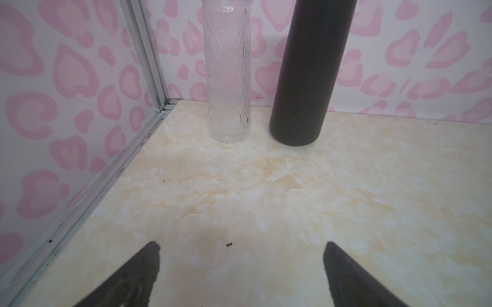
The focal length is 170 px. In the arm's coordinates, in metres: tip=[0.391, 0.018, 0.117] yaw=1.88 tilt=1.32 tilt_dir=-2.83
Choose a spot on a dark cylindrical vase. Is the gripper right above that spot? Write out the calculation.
Dark cylindrical vase: at (321, 18)
Where the gripper would land: (235, 301)
Gap right in the image ≈ 0.101 m
Gap up in the image ≈ 0.219 m
Image right, in the arm's axes = (cos(yaw), sin(yaw)) = (cos(1.88), sin(1.88)) = (-0.304, 0.953)
Image up, in the arm's axes = (-sin(yaw), cos(yaw)) = (-0.953, -0.304)
Move = gap right · image right + gap up · image up = 0.101 · (-0.304, 0.953) + 0.219 · (-0.953, -0.304) = (-0.239, 0.030) m
Target = tip + move = (0.391, 0.018) + (-0.239, 0.030) = (0.152, 0.048) m
Distance to move = √((-0.239)² + 0.030²) = 0.241 m
Lined up (within 0.02 m)? 0.241 ≥ 0.02, so no
